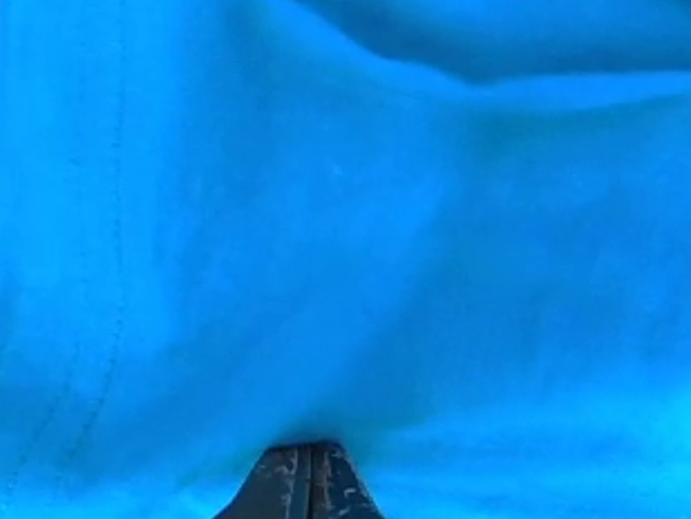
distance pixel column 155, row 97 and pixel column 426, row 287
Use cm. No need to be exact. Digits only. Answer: 5
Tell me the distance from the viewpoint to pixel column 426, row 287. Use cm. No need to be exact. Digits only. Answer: 13
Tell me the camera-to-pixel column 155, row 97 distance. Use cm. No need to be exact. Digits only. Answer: 13
